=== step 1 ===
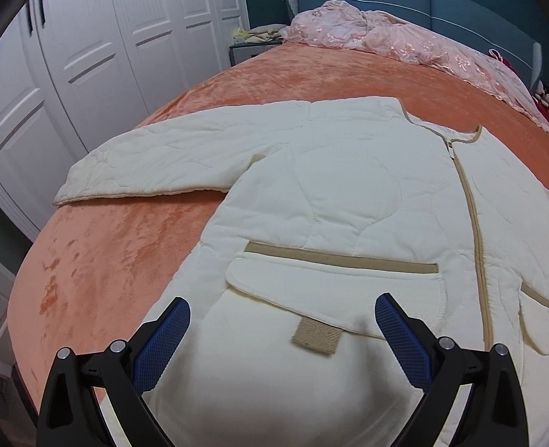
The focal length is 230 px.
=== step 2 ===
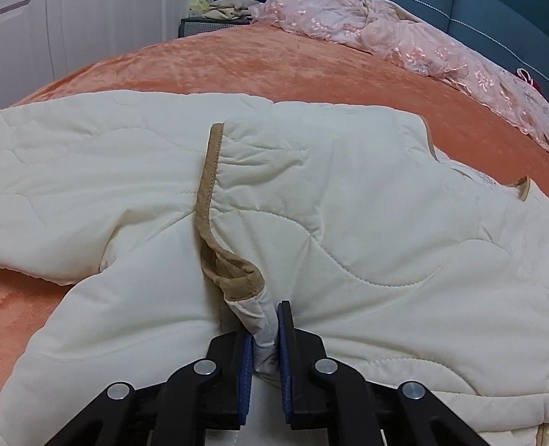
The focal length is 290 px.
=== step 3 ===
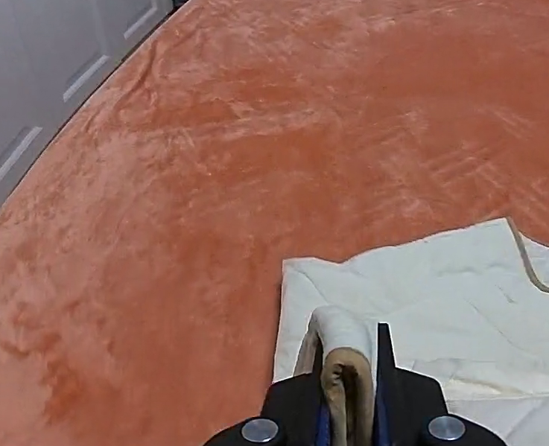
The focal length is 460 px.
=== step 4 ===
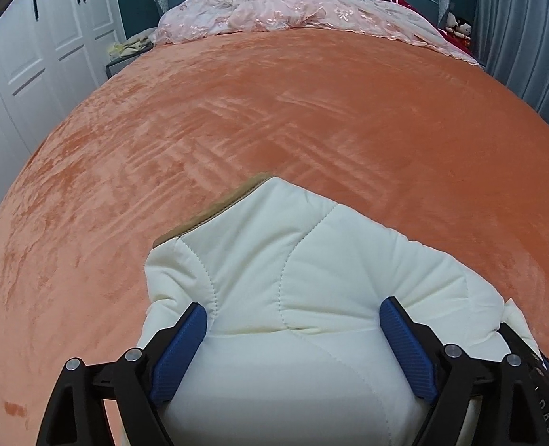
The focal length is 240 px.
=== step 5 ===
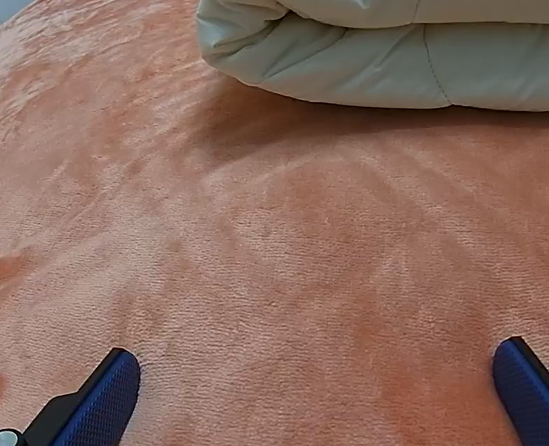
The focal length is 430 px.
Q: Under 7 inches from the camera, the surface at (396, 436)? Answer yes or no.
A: Yes
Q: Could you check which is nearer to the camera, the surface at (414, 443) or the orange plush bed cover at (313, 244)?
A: surface at (414, 443)
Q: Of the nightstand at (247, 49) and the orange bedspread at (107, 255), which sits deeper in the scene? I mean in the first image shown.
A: nightstand
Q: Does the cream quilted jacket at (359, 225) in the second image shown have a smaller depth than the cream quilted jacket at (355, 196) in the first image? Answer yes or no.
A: Yes
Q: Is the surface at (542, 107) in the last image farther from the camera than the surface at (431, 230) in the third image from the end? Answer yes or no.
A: No
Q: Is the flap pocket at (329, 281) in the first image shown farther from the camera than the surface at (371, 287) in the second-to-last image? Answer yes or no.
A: Yes
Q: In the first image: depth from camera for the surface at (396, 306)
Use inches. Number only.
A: 3.5
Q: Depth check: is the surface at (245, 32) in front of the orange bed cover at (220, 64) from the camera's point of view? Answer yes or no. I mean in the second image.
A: No
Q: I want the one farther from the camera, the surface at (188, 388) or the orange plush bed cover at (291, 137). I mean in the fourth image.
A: orange plush bed cover at (291, 137)
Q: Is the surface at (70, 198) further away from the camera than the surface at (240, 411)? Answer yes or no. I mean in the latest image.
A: Yes
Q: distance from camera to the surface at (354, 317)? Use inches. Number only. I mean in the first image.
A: 5.1
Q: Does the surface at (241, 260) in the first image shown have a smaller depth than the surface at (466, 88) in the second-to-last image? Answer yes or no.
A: Yes
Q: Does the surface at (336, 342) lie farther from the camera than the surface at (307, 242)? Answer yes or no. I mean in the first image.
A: No
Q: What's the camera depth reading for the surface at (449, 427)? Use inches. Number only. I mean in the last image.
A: 3.4
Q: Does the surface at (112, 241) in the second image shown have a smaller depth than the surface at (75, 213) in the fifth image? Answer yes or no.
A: Yes
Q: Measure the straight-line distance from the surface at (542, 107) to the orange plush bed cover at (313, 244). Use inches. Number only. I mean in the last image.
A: 4.7
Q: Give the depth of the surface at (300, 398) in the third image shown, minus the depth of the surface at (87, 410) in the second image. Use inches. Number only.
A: 1.6
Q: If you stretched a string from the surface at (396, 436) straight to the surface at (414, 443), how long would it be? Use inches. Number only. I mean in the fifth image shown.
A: 0.2
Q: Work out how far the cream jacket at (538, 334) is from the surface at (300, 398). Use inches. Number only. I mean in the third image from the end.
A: 12.0
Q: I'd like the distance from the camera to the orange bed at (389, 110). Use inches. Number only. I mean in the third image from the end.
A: 21.2
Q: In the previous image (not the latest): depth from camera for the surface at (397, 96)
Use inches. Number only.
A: 13.5
